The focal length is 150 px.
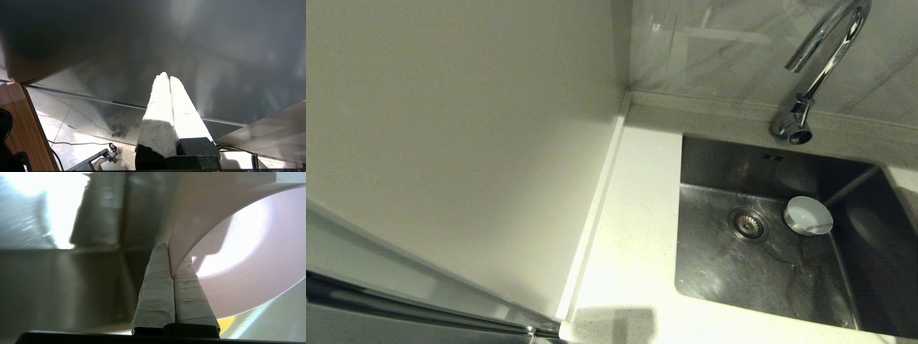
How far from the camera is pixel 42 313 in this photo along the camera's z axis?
26.7cm

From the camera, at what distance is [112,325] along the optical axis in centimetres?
26.9

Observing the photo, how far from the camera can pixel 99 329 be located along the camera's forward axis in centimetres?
27.0

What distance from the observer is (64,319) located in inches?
10.71

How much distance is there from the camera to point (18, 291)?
0.913 ft

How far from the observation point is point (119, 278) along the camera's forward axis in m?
0.362

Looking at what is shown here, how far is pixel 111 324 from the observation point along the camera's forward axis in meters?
0.272

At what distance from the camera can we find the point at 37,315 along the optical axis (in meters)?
0.260
